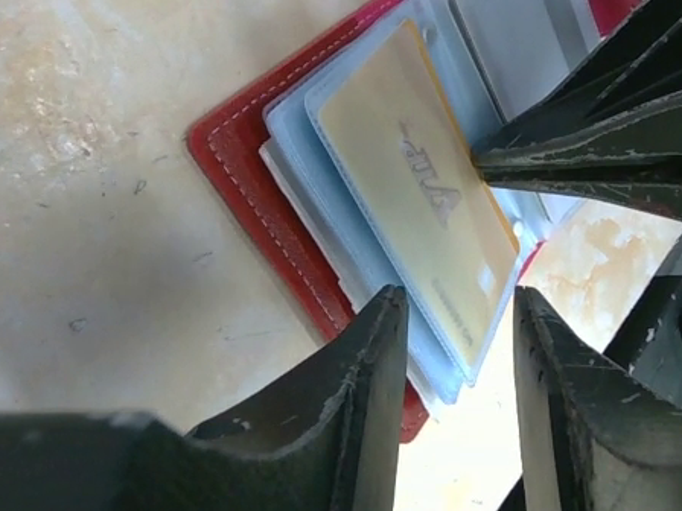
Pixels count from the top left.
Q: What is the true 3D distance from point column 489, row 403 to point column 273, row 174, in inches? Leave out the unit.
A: 4.4
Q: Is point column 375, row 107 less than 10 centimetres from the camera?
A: No
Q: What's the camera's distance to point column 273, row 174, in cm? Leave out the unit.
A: 15.5
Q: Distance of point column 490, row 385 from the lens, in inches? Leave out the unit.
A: 8.5
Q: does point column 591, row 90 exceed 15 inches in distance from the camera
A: No
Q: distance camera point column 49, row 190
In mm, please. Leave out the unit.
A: 131
